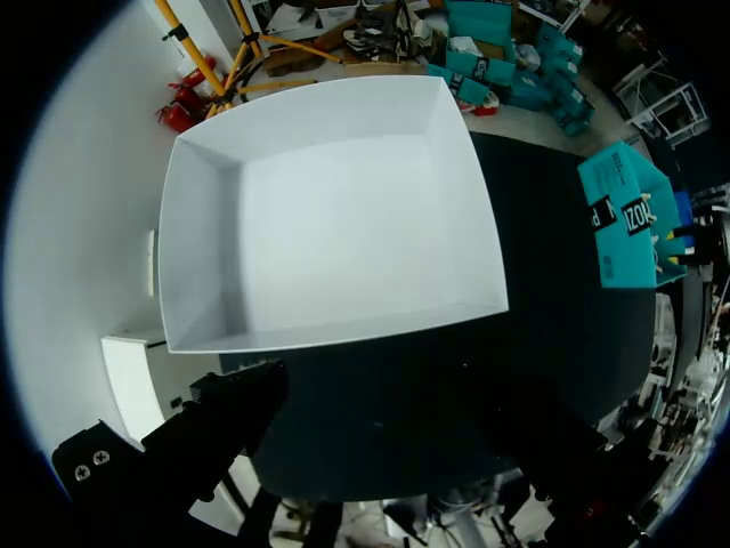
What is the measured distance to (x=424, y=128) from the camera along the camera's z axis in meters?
0.338

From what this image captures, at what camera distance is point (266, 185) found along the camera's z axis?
13.73 inches

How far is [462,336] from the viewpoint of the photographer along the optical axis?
1.132 ft

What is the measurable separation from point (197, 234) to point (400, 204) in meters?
0.311

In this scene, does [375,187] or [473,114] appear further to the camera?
[473,114]

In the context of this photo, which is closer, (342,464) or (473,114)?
(342,464)

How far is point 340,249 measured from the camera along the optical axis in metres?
0.346

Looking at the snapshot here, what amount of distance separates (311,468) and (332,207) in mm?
459

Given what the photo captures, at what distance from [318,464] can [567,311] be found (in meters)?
0.544

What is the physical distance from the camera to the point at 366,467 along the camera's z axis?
335 millimetres

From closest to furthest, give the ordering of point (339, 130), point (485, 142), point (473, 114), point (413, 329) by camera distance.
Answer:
point (413, 329) → point (339, 130) → point (485, 142) → point (473, 114)

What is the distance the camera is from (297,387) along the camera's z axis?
1.114ft

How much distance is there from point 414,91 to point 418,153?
0.118 m

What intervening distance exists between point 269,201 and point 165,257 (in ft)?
0.617

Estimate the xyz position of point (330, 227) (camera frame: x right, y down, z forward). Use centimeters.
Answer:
(-6.1, -7.8, 34.7)

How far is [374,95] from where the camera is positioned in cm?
24.9

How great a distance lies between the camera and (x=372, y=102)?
0.263 meters

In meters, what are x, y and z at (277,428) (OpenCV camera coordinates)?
(-0.162, 0.256, 0.337)

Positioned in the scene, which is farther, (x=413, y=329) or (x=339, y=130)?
(x=339, y=130)

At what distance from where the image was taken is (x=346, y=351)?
0.342 meters

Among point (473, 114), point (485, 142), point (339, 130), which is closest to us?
point (339, 130)

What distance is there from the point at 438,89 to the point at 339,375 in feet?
1.416

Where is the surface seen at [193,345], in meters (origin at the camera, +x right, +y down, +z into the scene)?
(-0.227, 0.082, 0.237)
